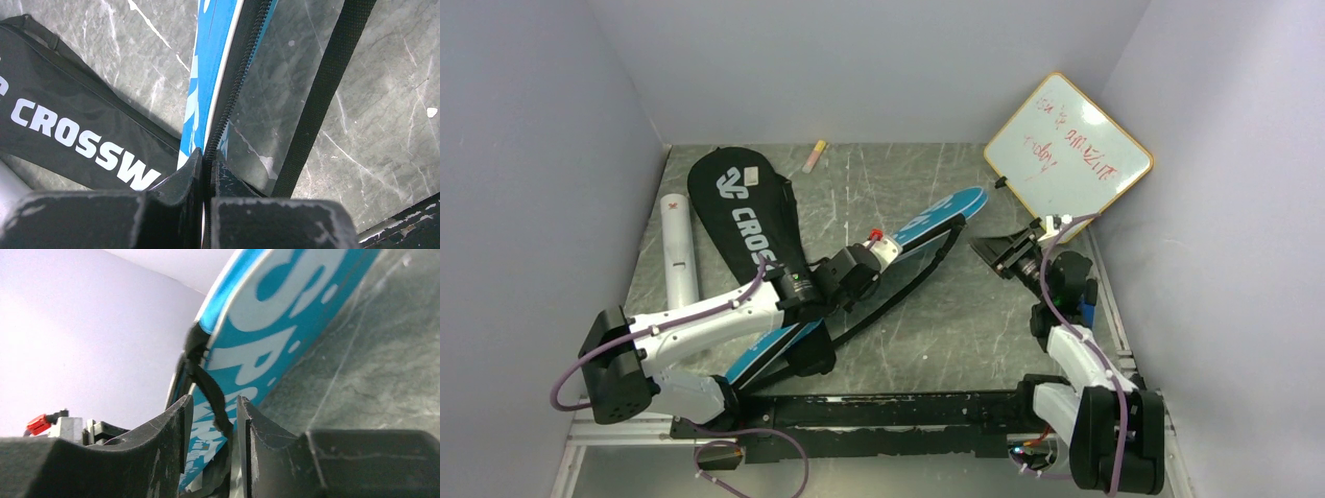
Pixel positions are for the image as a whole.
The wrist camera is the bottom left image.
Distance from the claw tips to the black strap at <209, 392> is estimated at 3.4 cm.
